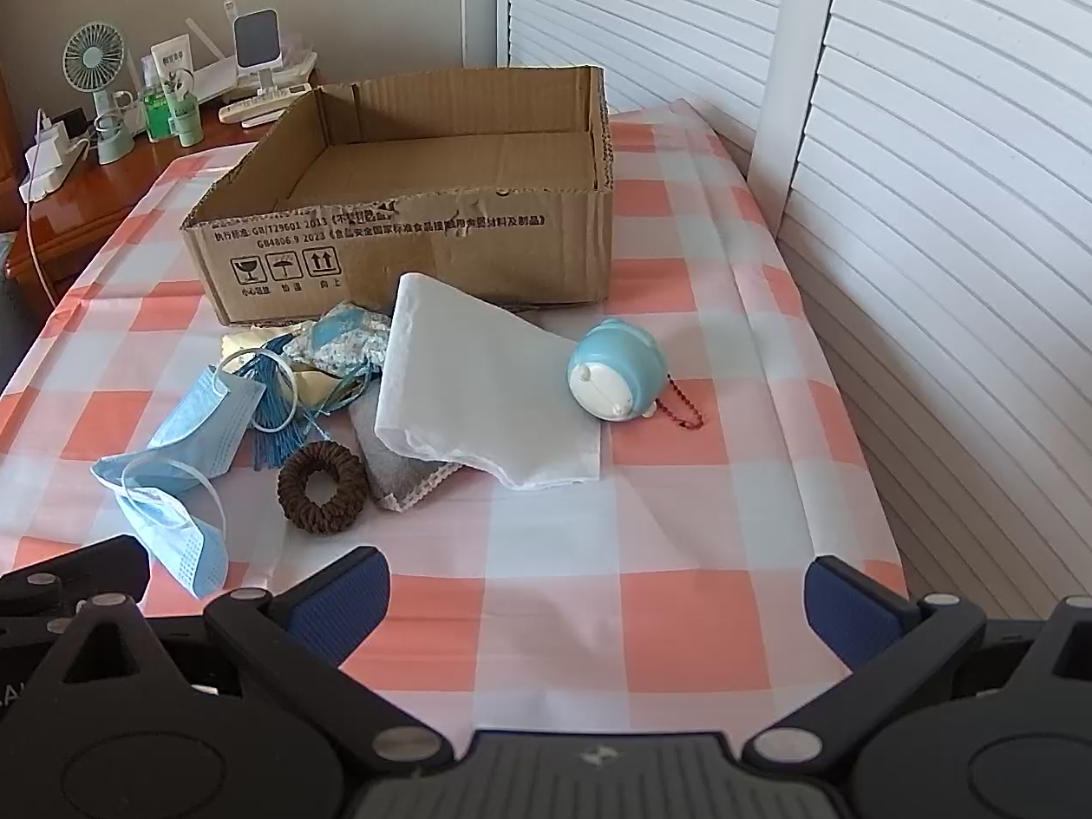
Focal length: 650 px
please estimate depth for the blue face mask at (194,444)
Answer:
Approximately 26.0 cm
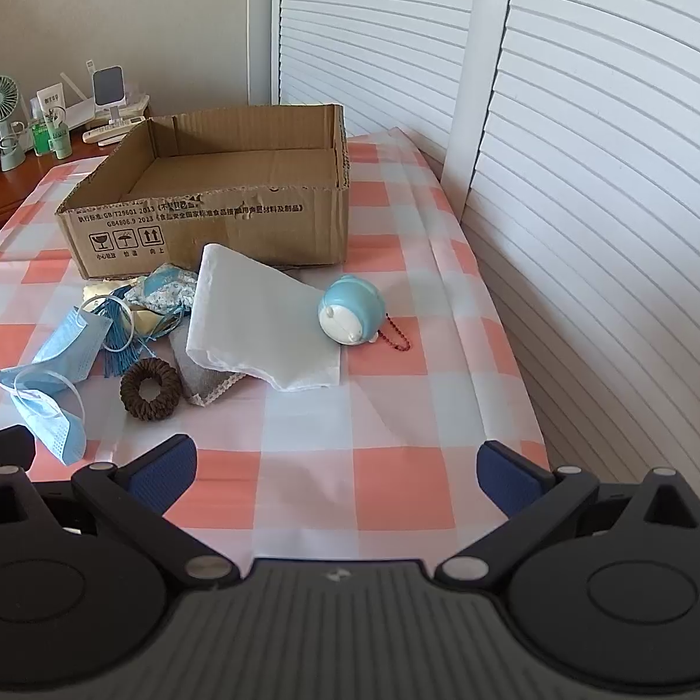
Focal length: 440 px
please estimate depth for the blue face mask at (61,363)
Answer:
Approximately 25.7 cm
